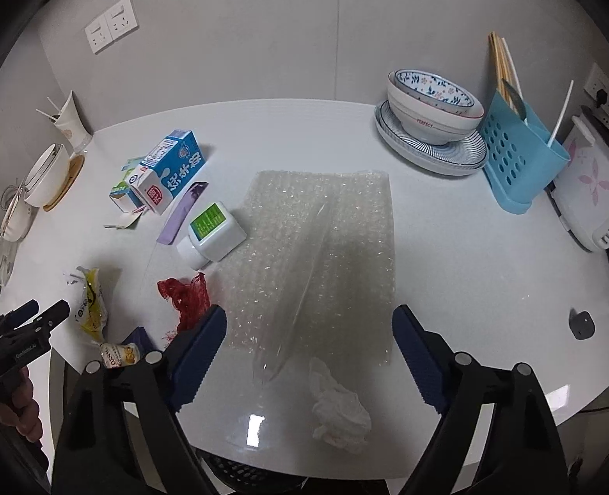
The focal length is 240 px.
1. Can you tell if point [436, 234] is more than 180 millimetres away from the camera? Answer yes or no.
Yes.
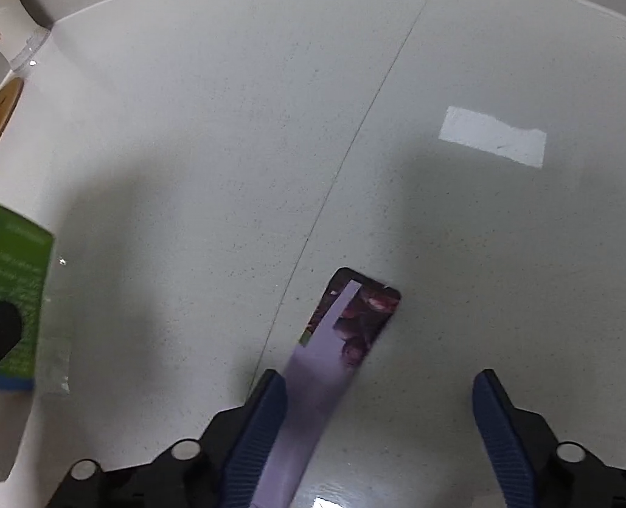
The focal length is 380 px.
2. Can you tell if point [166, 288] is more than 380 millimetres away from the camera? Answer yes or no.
No.
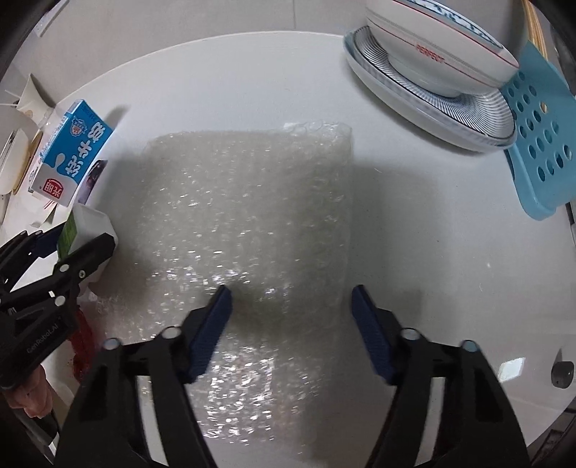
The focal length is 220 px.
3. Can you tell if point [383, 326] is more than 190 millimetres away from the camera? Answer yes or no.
No.
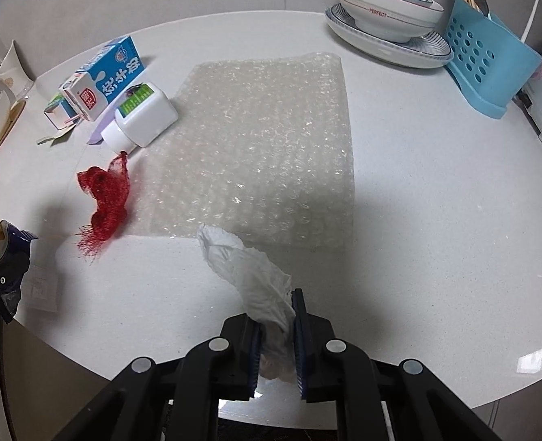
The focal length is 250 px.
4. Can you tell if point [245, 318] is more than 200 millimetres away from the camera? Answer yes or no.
No.
